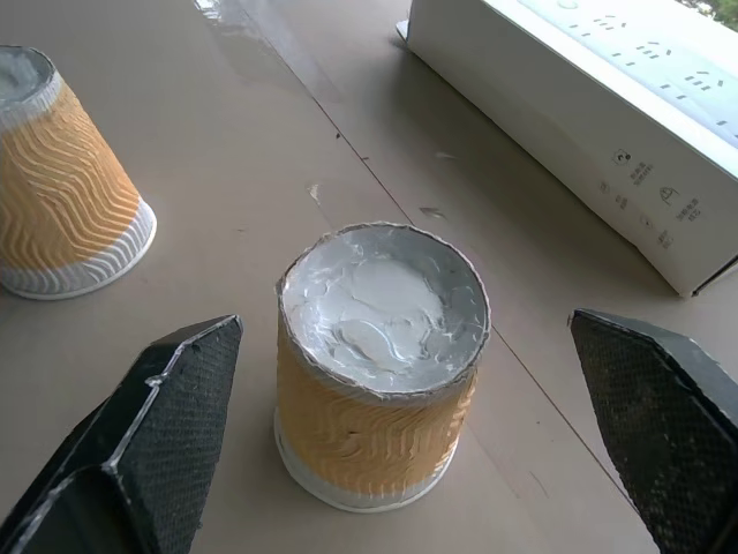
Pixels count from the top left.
- 3D distance between the point at (494, 195) and the point at (203, 277) (m): 0.16
- camera-to-point at (570, 499) distance (m): 0.16
- the point at (692, 361) depth (m): 0.07
